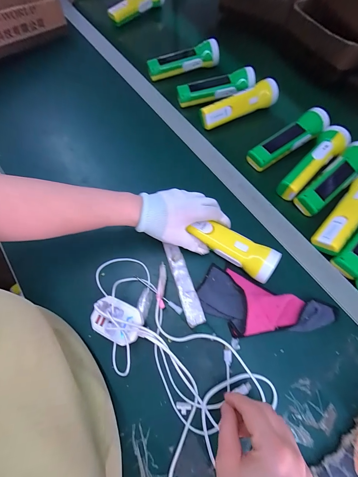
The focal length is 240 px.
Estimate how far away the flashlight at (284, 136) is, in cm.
47.0
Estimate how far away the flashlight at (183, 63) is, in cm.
57.6
